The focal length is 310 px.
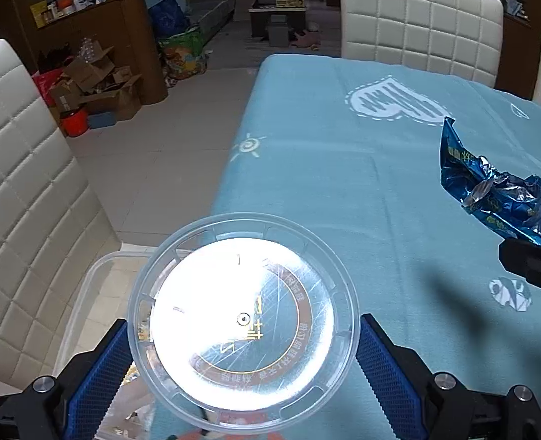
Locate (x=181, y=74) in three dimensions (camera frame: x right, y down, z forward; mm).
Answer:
(-721, -1226, 2307)

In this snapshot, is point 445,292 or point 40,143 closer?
point 445,292

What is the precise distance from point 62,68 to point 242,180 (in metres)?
2.159

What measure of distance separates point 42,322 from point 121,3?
2.008m

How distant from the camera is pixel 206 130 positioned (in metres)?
1.764

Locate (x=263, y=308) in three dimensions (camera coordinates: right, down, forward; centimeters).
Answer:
(-0.3, 3.5, 11.8)

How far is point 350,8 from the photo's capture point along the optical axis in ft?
1.698

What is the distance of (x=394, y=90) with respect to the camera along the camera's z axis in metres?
0.425

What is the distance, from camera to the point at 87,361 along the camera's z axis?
0.074 metres

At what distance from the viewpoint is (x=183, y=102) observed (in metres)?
2.040

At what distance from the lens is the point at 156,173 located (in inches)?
59.75

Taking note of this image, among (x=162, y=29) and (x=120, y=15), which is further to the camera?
(x=162, y=29)

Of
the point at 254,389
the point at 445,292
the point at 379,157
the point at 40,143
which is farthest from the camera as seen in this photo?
the point at 40,143

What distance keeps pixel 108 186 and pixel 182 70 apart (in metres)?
1.342

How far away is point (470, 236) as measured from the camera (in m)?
0.240

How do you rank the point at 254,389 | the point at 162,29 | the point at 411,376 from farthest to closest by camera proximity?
the point at 162,29 > the point at 254,389 > the point at 411,376

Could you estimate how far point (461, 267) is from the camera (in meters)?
0.220

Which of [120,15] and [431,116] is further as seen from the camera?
[120,15]

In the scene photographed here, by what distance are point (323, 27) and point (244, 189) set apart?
13.275 feet

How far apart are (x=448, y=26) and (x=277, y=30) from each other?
2660mm

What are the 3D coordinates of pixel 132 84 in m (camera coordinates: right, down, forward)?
(-0.956, -0.983, 1.894)

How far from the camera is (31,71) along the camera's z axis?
1635mm

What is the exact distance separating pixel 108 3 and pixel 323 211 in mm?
2159
